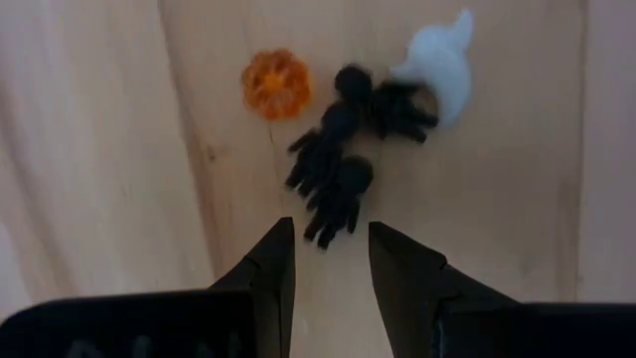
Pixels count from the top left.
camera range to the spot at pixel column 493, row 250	115 millimeters
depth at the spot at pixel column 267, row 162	119 millimeters
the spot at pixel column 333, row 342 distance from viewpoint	131 millimeters
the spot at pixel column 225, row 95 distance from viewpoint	116 millimeters
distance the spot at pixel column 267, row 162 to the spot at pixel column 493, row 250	88 millimeters
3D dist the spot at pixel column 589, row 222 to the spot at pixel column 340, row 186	87 millimeters
